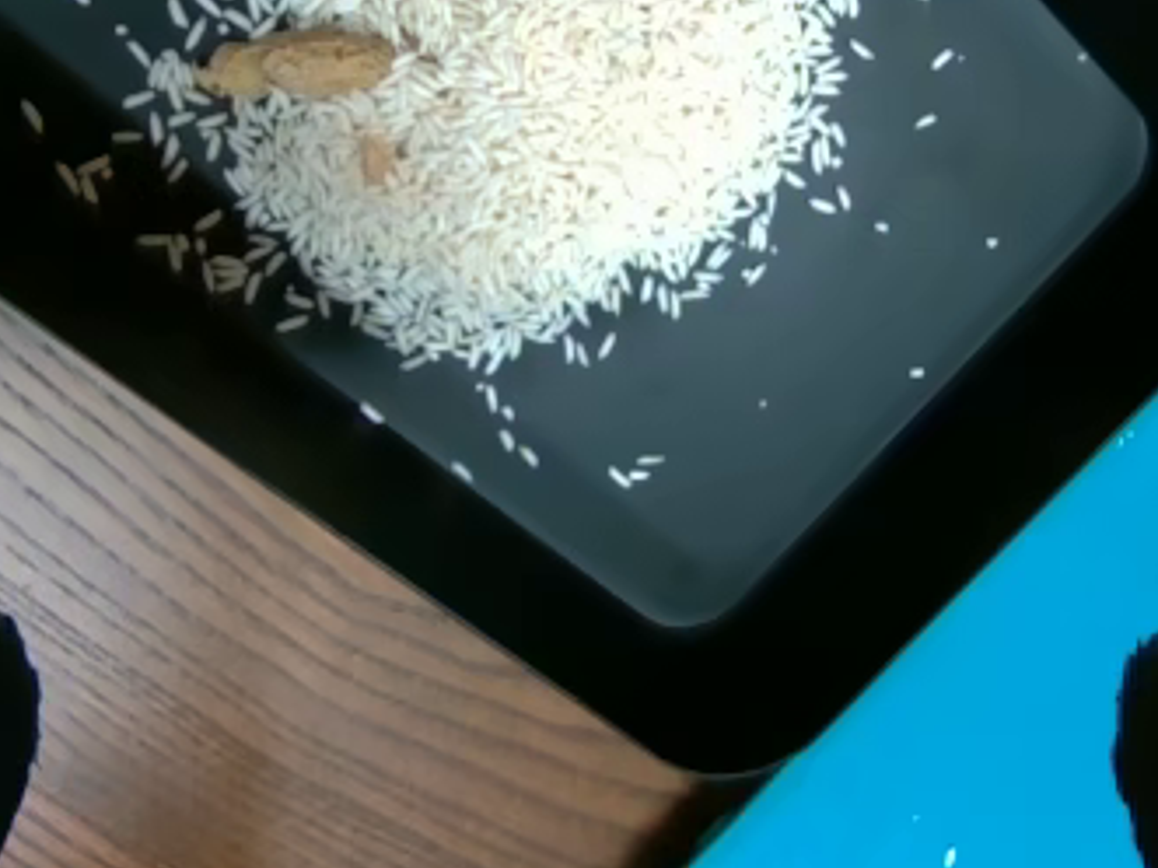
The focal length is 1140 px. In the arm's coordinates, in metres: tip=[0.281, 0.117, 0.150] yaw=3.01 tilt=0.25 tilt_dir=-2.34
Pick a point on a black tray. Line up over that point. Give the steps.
Black tray: pixel (711, 600)
Where the gripper would land: (464, 252)
Offset right in the picture ≈ 0.059 m
Offset up in the picture ≈ -0.090 m
Picture right, in the arm's axes = (cos(yaw), sin(yaw)) = (cos(3.01), sin(3.01)) = (-0.991, 0.131)
Picture up, in the arm's axes = (-sin(yaw), cos(yaw)) = (-0.131, -0.991)
Move = offset right * picture right + offset up * picture up = 0.059 * (-0.991, 0.131) + (-0.090) * (-0.131, -0.991) = (-0.047, 0.097) m
Goal = tip + move = (0.281, 0.117) + (-0.047, 0.097) = (0.234, 0.214) m
Distance to move = sqrt((-0.047)^2 + 0.097^2) = 0.108 m
Lined up before moving (within 0.02 m)? 0.108 >= 0.02, so no
